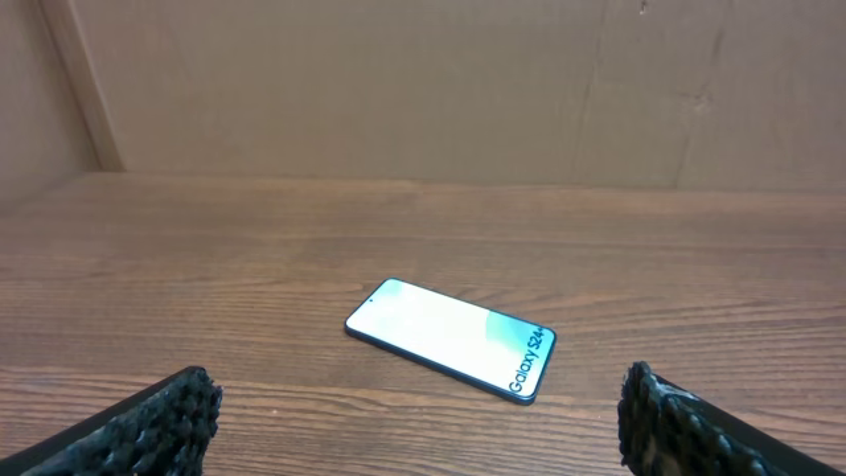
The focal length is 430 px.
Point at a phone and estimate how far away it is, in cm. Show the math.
Pixel: (489, 348)
Edge pixels: (362, 304), (545, 370)
Size in pixels = √((545 − 362)² + (370 − 304)²) = 195 px
Physical size ≈ 15.9 cm
Distance from the camera = focal length × physical size / size in pixels = 430 × 15.9 / 195 = 35.1 cm
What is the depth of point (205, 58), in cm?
56.9
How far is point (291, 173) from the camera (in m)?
0.639
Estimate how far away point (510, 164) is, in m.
0.608
